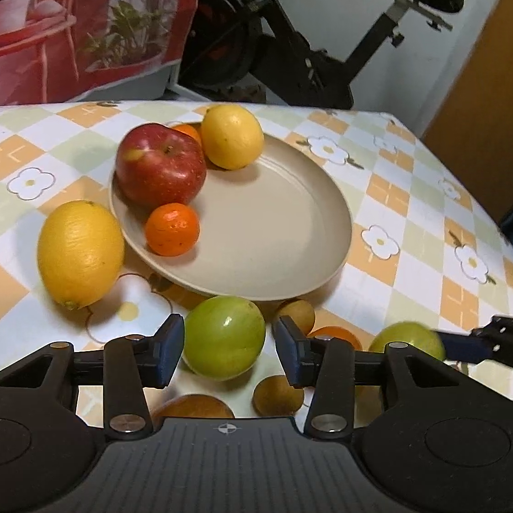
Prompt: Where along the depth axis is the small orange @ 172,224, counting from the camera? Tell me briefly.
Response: Close to 0.216 meters.

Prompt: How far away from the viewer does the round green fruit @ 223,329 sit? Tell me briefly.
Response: Approximately 0.170 meters.

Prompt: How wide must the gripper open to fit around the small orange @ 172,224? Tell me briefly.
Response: Around 0.036 meters across.

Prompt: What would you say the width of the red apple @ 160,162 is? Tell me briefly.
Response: It's about 0.064 meters across.

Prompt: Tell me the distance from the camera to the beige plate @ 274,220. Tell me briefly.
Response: Maybe 0.284 meters.

